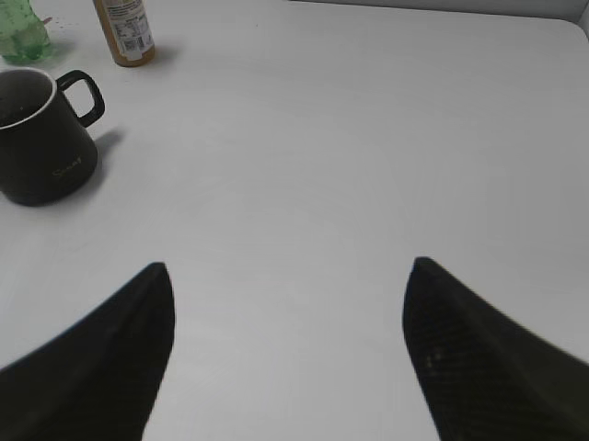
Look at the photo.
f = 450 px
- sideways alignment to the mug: 19.3 cm to the left.
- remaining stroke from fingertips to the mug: 26.1 cm.
